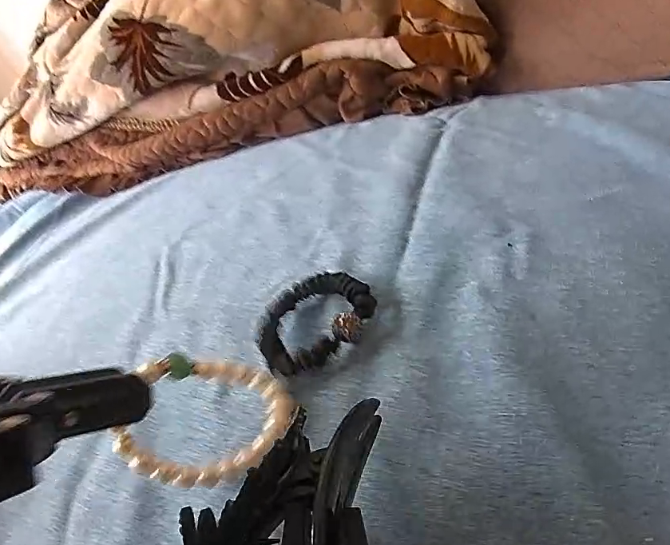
Okay, the spot at pixel [612, 395] versus the spot at pixel [324, 371]: which one's closer to the camera? the spot at pixel [612, 395]
From this vantage point, how far off is the spot at pixel [159, 8] in mm? 384mm
which is deeper the spot at pixel [303, 102] or the spot at pixel [93, 351] the spot at pixel [303, 102]
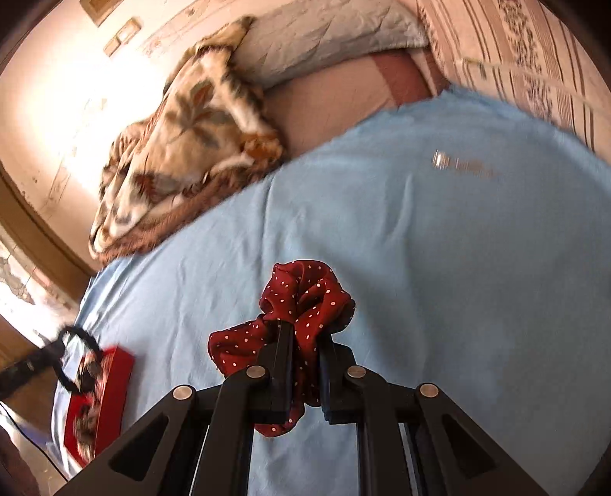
Okay, the red dotted scrunchie at [305, 302] versus the spot at pixel [281, 156]: which one's closer to the camera? the red dotted scrunchie at [305, 302]
From this vantage point, how far off is the spot at pixel [479, 354] in mm? 104mm
which is deeper the spot at pixel [396, 170] or the spot at pixel [135, 262] the spot at pixel [135, 262]
